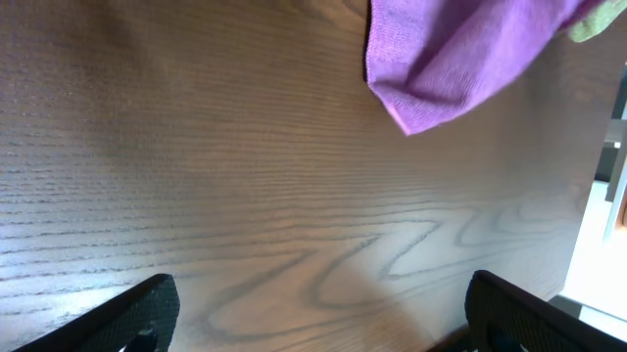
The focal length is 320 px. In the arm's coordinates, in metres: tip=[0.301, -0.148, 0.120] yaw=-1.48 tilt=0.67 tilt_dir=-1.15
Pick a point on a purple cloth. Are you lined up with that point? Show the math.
Purple cloth: pixel (454, 47)
Spot straight below the gripper: (187, 188)
Gap right in the picture ≈ 0.229 m
Gap up in the picture ≈ 0.099 m
Picture right, in the arm's axes = (cos(yaw), sin(yaw)) = (cos(-1.48), sin(-1.48)) = (0.091, -0.996)
Picture up, in the arm's axes = (-sin(yaw), cos(yaw)) = (0.996, 0.091)
Move = gap right · picture right + gap up · picture up = 0.229 · (0.091, -0.996) + 0.099 · (0.996, 0.091) = (0.119, -0.219) m
New position = tip + move = (0.301, -0.148) + (0.119, -0.219) = (0.420, -0.367) m
Length of the move = √(0.119² + (-0.219)²) = 0.249 m
Lined up (within 0.02 m)? 0.249 ≥ 0.02, so no
